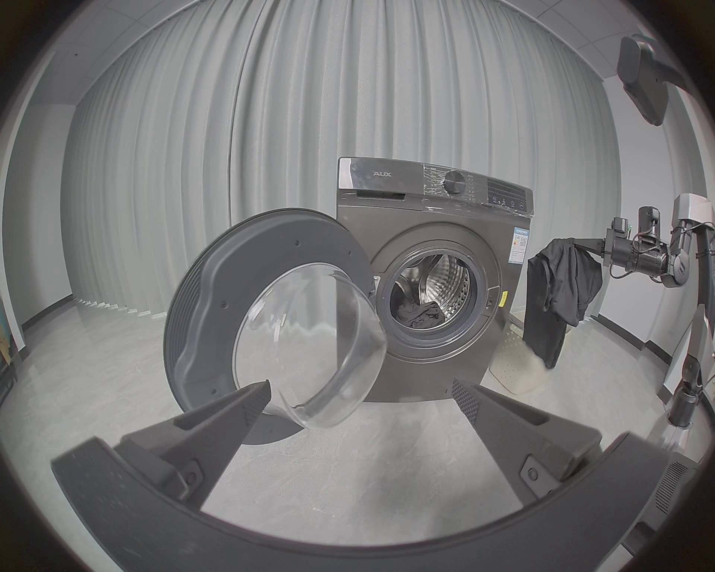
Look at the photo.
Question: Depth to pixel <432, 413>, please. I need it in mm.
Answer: 653

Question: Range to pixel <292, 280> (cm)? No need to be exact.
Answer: 28

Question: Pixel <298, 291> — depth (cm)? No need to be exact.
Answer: 28

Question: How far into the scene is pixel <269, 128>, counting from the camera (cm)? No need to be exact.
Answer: 77

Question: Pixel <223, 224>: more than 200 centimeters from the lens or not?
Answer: No

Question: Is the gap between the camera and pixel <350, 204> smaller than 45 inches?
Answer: Yes

